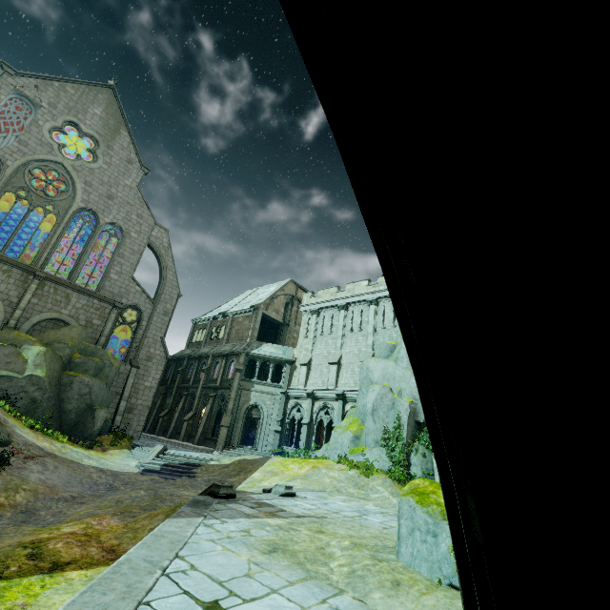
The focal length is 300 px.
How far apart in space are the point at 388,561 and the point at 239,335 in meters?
30.2

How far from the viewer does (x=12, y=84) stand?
78.5 ft

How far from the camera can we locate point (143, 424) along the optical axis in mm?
27469

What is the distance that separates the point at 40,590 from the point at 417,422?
19531 mm

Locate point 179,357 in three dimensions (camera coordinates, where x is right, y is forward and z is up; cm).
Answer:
(-1562, 3800, -659)

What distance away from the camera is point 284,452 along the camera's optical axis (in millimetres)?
27094

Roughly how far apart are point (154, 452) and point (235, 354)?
42.2 ft

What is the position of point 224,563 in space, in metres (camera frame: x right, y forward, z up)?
(-1.30, 4.93, -4.18)

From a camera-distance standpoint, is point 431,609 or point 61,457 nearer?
point 431,609

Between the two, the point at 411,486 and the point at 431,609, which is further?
the point at 411,486

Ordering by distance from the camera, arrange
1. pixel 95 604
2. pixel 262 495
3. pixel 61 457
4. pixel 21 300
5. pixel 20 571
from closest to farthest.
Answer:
pixel 95 604
pixel 20 571
pixel 262 495
pixel 61 457
pixel 21 300

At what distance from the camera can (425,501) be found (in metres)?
5.77

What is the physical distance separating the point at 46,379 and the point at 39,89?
79.3 ft

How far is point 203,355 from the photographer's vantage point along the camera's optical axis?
3481 cm

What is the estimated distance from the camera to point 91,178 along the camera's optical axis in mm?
27266

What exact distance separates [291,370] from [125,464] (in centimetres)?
1594

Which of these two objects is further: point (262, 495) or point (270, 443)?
point (270, 443)

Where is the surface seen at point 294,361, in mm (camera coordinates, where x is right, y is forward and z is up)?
(-1111, 30922, -5750)

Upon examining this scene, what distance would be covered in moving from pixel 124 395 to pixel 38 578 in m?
23.0

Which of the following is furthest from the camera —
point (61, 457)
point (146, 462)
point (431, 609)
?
point (146, 462)

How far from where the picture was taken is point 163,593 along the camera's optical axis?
12.5ft

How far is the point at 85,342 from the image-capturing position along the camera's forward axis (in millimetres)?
23312

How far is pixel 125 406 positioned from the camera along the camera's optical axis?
83.6 ft
